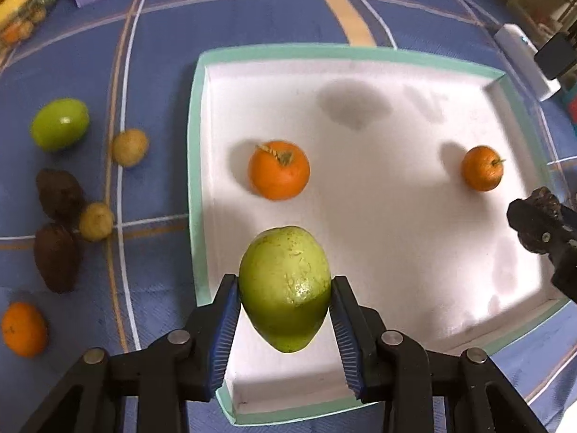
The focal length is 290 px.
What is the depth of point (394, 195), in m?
0.187
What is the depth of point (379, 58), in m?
0.199
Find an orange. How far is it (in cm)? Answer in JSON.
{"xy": [277, 170], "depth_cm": 15.4}
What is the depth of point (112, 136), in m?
0.185
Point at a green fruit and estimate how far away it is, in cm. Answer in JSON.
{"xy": [285, 279], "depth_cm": 9.6}
